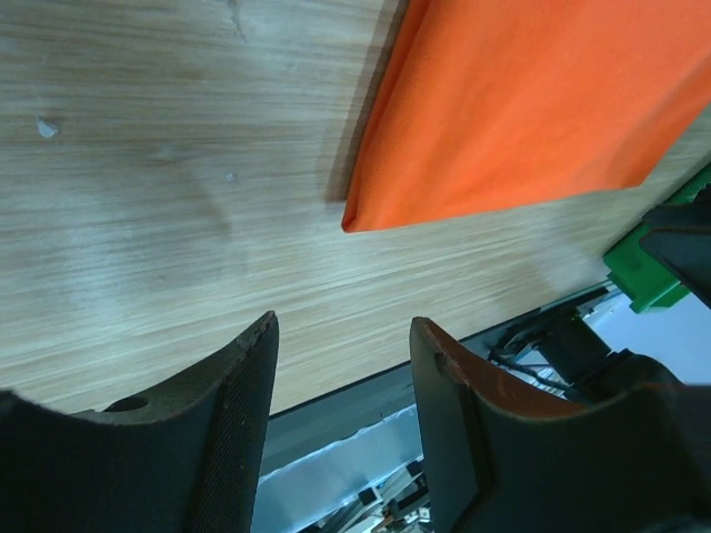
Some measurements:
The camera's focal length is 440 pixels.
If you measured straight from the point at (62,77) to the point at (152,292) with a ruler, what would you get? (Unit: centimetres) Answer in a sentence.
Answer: The actual distance between the point at (62,77) and the point at (152,292) is close to 7.4 centimeters.
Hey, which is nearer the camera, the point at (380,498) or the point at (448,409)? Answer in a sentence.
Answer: In the comparison between the point at (380,498) and the point at (448,409), the closer to the camera is the point at (448,409).
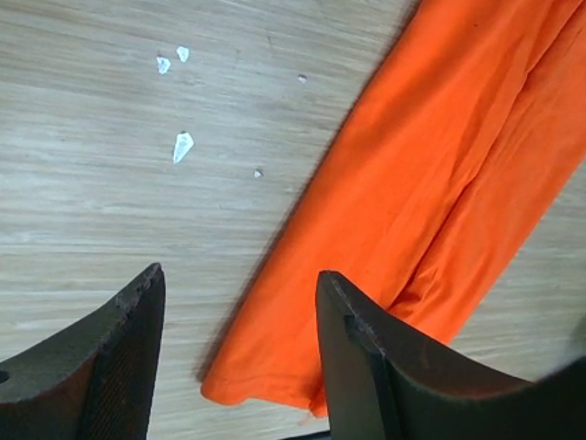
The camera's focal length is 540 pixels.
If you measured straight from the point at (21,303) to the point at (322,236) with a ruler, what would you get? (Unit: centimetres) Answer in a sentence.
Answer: The actual distance between the point at (21,303) and the point at (322,236) is close to 17.0 centimeters.
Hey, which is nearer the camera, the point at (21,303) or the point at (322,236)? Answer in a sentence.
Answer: In the comparison between the point at (21,303) and the point at (322,236), the closer to the camera is the point at (21,303).
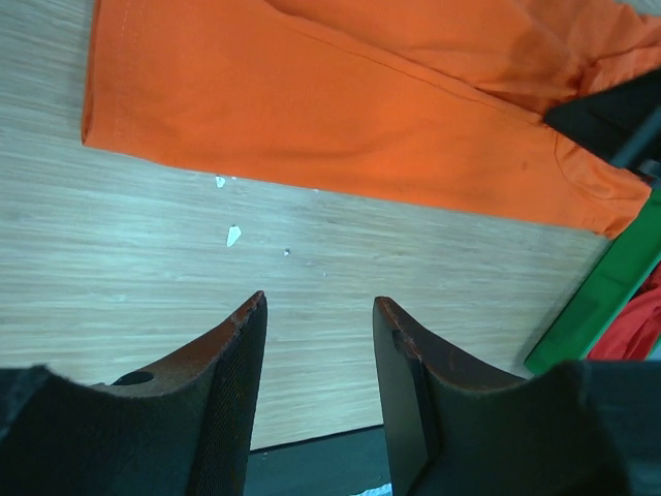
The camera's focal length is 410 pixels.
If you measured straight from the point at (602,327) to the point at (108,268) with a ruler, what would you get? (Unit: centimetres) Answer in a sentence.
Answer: The actual distance between the point at (602,327) and the point at (108,268) is close to 58.7 centimeters.
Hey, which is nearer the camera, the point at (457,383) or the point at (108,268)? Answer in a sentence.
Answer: In the comparison between the point at (457,383) and the point at (108,268), the closer to the camera is the point at (457,383).
